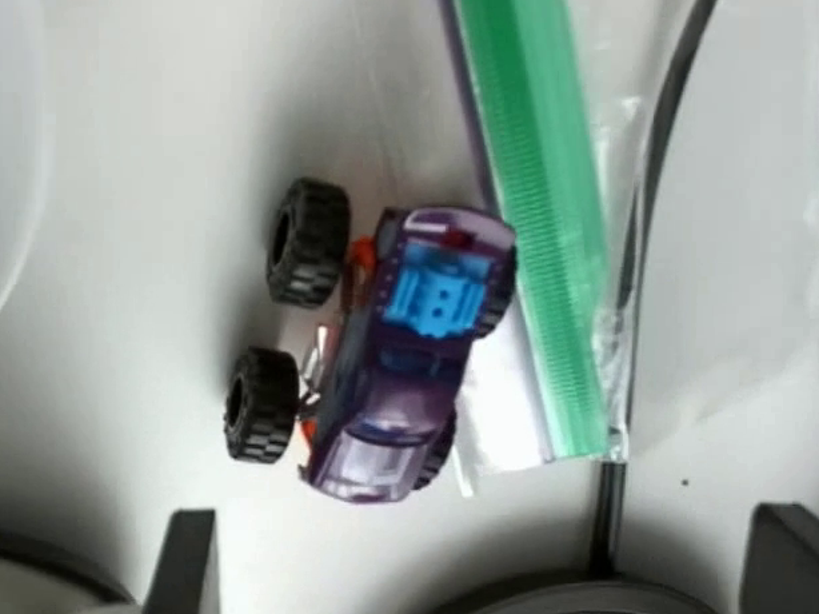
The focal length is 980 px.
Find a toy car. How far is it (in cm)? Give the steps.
Pixel: (424, 274)
Edges: (328, 492), (408, 210)
Size in the image = √((408 - 328)² + (492 - 210)²) = 293 px
Real size ≈ 5.9 cm
Distance = focal length · real size / size in the image = 980 · 5.9 / 293 = 19.7 cm
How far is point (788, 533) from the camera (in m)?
0.146
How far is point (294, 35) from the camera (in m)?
0.198
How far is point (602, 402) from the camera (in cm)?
25.5
